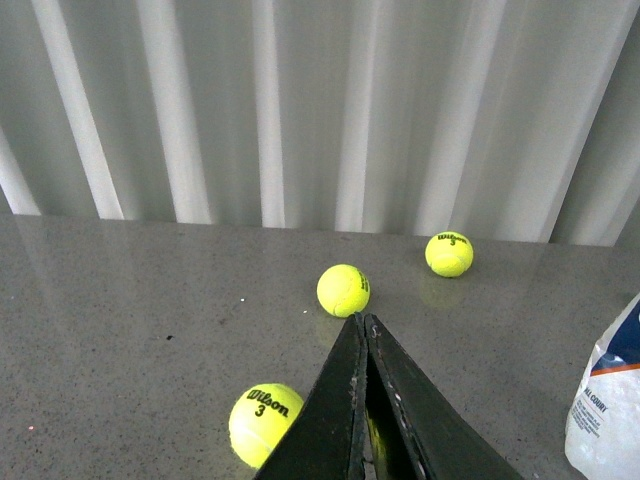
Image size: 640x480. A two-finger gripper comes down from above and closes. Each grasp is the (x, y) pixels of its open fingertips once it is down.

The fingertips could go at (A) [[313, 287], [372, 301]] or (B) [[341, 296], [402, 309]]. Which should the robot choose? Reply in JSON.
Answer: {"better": "A", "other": "finger_hits_object"}

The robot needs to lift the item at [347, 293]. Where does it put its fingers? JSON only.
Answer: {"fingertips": [[309, 292], [375, 292]]}

